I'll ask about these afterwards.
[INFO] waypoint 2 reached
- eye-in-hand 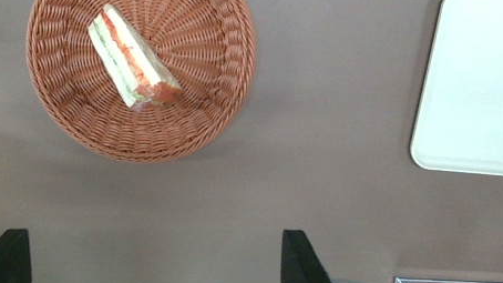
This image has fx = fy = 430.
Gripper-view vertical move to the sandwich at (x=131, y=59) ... up
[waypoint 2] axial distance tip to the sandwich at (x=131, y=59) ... 35.2 centimetres
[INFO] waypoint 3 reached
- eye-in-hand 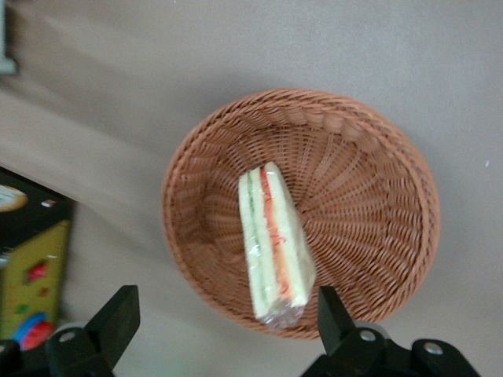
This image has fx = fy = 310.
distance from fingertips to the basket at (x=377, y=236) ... 24.4 centimetres
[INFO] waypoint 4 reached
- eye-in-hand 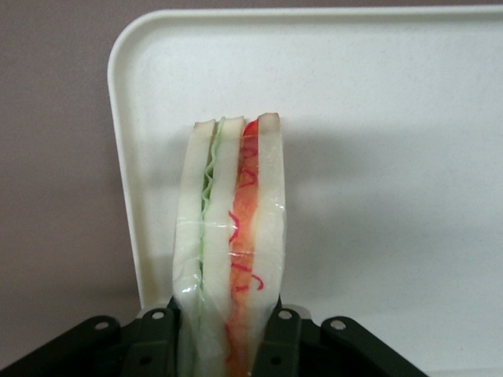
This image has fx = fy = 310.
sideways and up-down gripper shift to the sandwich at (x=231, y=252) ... 0.3 centimetres right and 3.5 centimetres up
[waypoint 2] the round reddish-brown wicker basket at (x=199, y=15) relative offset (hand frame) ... 2.6 centimetres right, 9.3 centimetres up and 43.5 centimetres forward
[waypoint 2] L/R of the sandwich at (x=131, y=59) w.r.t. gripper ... left
